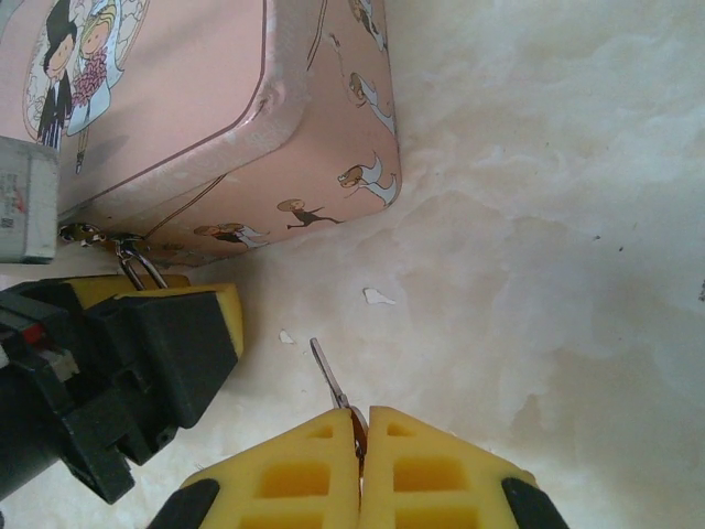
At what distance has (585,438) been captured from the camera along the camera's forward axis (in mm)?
137

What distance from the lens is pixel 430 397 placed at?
0.548 ft

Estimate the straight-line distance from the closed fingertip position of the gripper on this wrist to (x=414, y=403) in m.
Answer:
0.082

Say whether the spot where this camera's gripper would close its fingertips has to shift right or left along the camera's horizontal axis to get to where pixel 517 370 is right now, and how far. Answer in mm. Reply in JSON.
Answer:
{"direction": "right", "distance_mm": 57}

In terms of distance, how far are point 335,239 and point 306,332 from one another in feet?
0.151

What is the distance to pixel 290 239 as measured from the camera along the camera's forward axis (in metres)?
0.223

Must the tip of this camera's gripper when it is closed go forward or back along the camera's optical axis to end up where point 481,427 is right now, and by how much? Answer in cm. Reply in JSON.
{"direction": "forward", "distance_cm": 6.1}

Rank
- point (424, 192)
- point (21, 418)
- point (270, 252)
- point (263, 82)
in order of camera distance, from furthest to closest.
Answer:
point (270, 252), point (424, 192), point (21, 418), point (263, 82)

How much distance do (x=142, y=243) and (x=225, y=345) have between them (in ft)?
0.209

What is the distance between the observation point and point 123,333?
6.26 inches

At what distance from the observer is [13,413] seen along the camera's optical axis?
0.143m

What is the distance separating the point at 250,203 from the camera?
0.573 feet

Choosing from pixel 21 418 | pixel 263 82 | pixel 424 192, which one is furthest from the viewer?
pixel 424 192

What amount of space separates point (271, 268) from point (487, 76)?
135 mm

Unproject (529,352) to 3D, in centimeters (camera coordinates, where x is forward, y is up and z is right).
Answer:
(15.1, -2.9, 6.2)

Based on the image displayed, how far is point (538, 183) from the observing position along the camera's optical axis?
0.161 metres

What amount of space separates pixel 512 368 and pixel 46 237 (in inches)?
6.75

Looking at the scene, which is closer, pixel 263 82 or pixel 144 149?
pixel 263 82

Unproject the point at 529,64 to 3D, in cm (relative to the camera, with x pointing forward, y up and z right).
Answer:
(17.3, 8.2, 7.1)

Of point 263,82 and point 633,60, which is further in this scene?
point 633,60

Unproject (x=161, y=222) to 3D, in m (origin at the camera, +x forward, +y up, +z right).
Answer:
(0.182, 0.020, -0.081)

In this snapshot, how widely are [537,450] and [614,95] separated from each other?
12.7 centimetres

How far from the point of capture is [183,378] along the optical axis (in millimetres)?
174

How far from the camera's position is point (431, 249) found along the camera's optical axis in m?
0.180

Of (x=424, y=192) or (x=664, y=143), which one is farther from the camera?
(x=424, y=192)

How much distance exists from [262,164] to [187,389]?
9.7cm

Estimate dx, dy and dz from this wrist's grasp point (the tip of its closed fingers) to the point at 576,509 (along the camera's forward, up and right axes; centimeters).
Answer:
(4.1, -4.0, 6.9)
